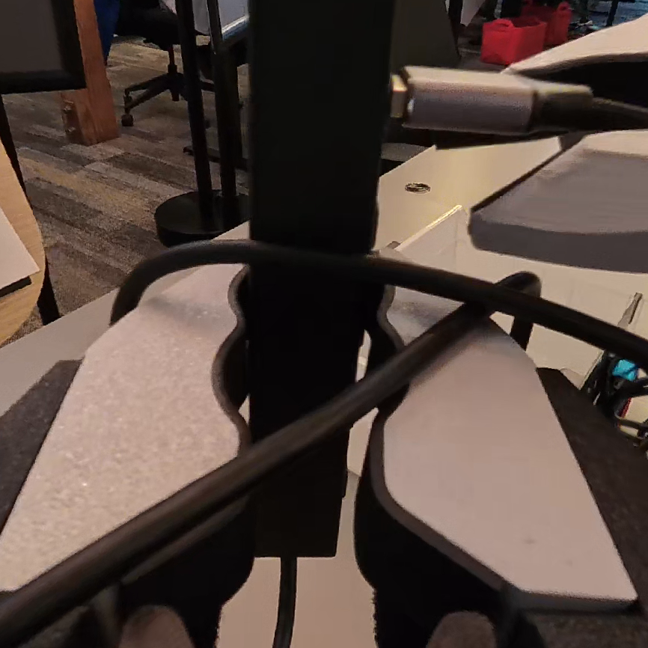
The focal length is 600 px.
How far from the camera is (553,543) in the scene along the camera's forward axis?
0.228 feet

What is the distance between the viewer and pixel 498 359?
0.10 m

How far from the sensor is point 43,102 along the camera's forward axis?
3.51 m

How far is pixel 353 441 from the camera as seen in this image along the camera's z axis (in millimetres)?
392

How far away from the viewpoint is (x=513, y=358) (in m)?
0.10

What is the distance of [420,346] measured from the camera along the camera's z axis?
9.4 centimetres

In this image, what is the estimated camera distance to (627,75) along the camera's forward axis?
4.77 inches

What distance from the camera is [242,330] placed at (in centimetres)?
10.1

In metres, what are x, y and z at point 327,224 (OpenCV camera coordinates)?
(0.001, -0.017, 0.101)

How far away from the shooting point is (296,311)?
0.359 ft
